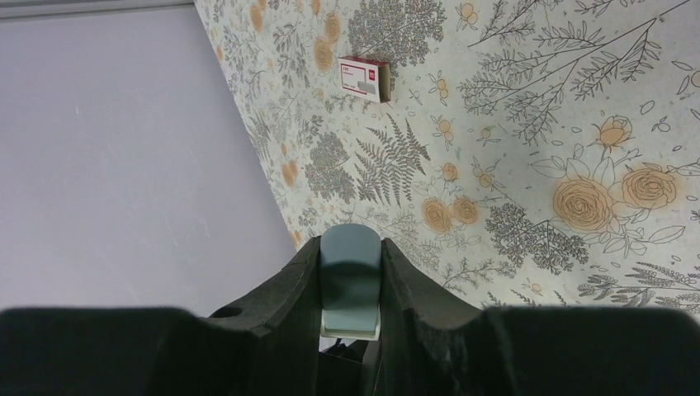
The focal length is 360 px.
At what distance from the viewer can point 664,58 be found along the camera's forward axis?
186 mm

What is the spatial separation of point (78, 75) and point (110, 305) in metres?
0.439

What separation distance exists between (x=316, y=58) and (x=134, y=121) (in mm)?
471

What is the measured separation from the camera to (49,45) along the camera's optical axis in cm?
65.5

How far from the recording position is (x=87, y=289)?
2.090ft

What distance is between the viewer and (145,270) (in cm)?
68.5

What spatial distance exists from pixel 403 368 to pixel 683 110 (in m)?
0.212

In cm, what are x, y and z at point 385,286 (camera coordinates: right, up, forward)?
(1.1, -2.8, 11.7)

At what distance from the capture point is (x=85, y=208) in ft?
2.137

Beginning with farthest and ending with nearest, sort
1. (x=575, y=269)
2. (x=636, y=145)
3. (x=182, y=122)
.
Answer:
(x=182, y=122), (x=575, y=269), (x=636, y=145)

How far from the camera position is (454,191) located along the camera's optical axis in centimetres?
34.2

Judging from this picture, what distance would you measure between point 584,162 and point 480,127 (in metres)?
0.083

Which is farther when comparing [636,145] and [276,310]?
[636,145]

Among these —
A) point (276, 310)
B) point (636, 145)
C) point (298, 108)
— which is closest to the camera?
point (276, 310)

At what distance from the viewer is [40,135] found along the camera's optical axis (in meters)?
0.633

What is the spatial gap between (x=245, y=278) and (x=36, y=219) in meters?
0.381

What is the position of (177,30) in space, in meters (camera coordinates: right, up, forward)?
(-0.382, 0.372, 0.769)

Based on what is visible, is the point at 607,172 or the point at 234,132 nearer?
the point at 607,172

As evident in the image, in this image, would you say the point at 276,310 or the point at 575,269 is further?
the point at 575,269

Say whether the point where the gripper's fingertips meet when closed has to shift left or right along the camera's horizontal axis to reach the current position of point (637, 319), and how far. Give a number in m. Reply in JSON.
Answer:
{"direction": "right", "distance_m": 0.027}

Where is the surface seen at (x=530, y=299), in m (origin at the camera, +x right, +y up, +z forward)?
(0.157, -0.086, 0.316)

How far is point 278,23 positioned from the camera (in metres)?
0.492

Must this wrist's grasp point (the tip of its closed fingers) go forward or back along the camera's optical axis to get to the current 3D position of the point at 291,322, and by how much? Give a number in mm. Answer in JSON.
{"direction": "back", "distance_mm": 70}

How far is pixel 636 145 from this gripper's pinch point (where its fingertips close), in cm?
18.7

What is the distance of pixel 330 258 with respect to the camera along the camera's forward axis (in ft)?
0.390

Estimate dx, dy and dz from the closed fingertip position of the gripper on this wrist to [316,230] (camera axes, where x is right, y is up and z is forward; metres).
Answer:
(-0.066, -0.033, 0.499)

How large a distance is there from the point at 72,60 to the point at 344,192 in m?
0.600
